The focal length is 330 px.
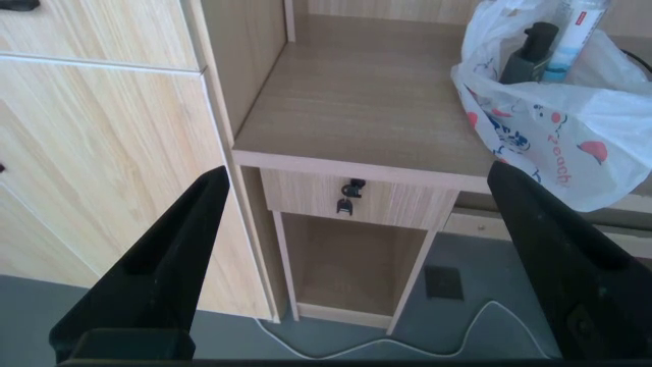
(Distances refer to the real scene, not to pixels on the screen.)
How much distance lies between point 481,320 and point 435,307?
13.5cm

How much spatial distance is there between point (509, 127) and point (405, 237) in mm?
434

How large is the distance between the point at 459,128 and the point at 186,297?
48.9 cm

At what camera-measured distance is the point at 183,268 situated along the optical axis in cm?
9.2

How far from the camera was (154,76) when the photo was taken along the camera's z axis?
393 millimetres

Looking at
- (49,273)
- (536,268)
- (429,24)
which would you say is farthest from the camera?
(49,273)

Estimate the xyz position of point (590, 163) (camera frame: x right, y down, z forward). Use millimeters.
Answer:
(281, -26, 356)

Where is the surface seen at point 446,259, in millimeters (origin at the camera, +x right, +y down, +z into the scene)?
(400, 237, 1110)

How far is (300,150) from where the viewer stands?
0.465 meters

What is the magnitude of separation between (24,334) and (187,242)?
3.841 ft

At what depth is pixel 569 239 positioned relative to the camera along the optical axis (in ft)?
0.289

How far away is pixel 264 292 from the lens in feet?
2.580

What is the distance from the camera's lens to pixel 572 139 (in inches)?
14.19

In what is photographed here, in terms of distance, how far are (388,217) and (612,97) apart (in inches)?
12.27

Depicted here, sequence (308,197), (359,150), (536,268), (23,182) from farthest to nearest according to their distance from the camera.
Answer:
1. (23,182)
2. (308,197)
3. (359,150)
4. (536,268)

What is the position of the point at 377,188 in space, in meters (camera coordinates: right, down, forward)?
(0.076, 0.000, 0.491)

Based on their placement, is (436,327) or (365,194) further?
(436,327)

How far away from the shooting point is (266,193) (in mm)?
537

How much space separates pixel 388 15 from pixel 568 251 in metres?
0.758

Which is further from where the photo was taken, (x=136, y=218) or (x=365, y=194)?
(x=136, y=218)

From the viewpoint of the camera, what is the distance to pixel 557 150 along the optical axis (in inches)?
14.98

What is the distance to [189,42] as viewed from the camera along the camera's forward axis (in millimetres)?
355

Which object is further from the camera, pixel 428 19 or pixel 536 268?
pixel 428 19
